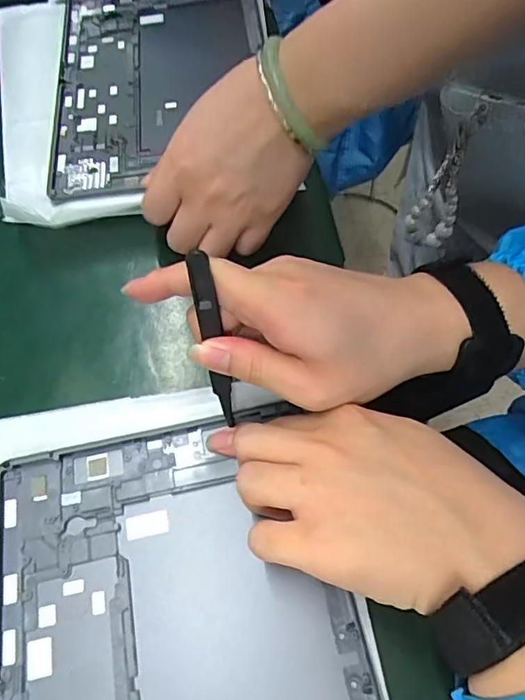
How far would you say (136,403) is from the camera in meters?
0.298

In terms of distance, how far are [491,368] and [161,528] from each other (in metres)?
0.186

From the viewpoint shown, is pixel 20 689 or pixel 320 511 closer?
pixel 320 511

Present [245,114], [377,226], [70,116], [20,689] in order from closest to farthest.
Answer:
[20,689]
[245,114]
[70,116]
[377,226]

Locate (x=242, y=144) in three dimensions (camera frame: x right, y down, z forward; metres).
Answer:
(-0.011, -0.111, 0.285)

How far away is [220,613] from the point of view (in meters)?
0.253

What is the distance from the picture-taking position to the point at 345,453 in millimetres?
219

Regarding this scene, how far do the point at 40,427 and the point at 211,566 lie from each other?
0.402 ft

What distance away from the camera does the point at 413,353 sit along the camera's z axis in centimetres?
24.4

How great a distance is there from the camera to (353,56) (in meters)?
0.258

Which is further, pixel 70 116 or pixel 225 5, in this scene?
pixel 225 5

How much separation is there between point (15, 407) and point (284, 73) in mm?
236

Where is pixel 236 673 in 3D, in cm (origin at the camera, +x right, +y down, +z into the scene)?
(-1.2, 14.8, 24.1)

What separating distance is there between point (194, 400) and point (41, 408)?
0.089 meters

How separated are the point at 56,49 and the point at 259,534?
17.01 inches

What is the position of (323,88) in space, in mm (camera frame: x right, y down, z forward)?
(32, -135, 272)

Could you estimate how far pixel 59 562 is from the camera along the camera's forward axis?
26.0 cm

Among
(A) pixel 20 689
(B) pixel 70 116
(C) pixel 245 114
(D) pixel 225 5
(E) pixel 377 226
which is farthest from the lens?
(E) pixel 377 226

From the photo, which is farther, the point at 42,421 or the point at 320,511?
the point at 42,421

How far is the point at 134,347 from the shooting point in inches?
12.68

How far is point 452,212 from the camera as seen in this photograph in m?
0.418

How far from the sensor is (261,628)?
9.84 inches

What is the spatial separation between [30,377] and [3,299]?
0.067 metres
